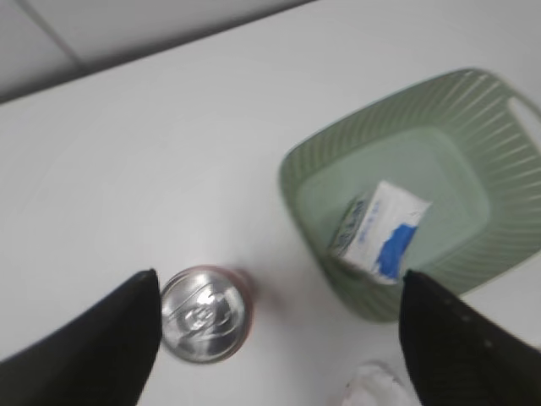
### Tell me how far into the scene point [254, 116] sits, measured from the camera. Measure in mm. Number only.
451

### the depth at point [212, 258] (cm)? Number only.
42.0

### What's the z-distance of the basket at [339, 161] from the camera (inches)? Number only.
17.0

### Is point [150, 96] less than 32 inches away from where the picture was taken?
yes

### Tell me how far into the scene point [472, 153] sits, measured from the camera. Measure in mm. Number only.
427

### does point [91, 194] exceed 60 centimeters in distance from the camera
no

